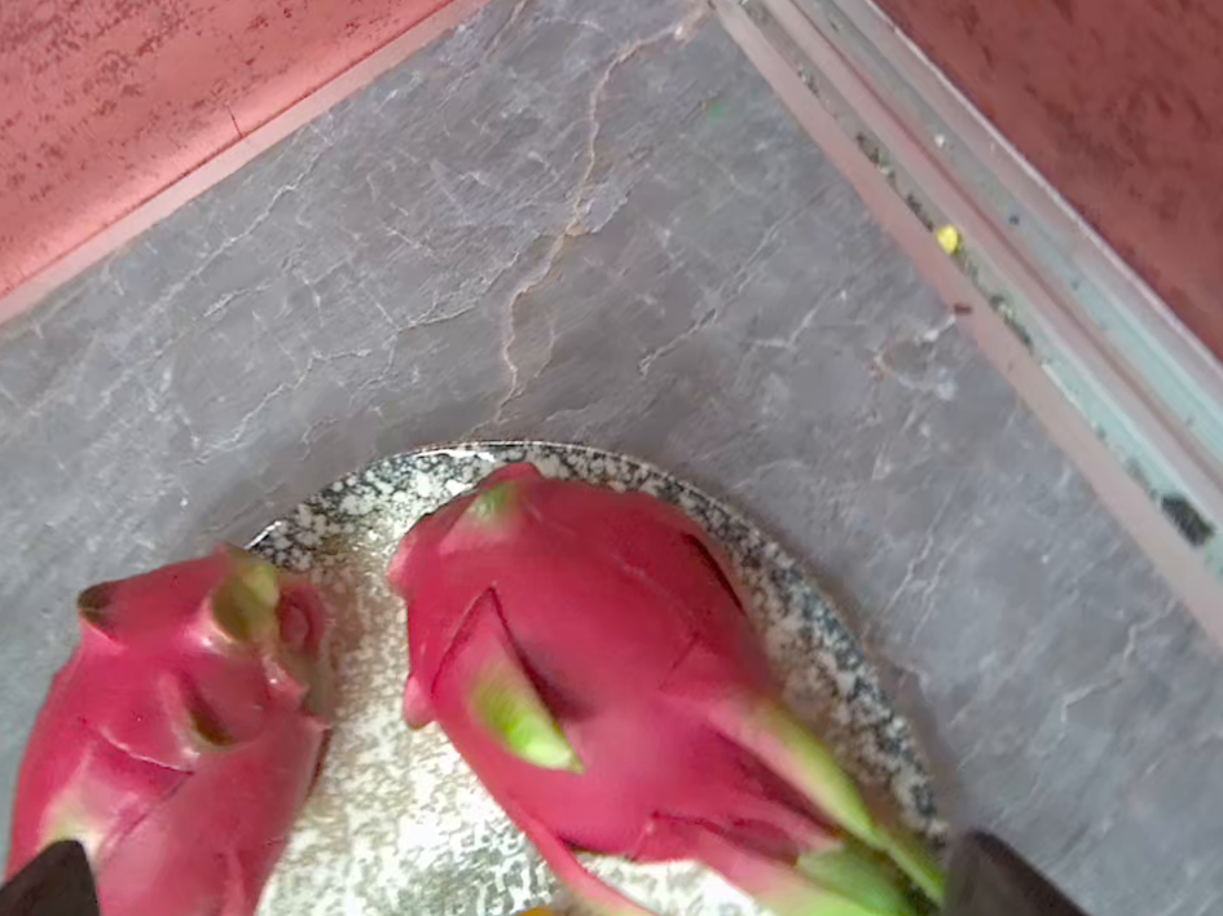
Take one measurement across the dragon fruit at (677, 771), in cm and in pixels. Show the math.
Physical size ≈ 7.5 cm
Endpoints: (563, 881), (773, 679)
Apparent size = sqrt((773 - 563)^2 + (881 - 679)^2) = 291 px
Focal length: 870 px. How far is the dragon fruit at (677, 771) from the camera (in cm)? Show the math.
Depth = focal length * physical size / apparent size = 870 * 7.5 / 291 = 22.4 cm
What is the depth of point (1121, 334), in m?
0.316
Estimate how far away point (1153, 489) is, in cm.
28.2
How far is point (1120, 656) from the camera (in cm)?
24.9
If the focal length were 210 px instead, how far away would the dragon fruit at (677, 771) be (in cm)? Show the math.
Depth = focal length * physical size / apparent size = 210 * 7.5 / 291 = 5.4 cm
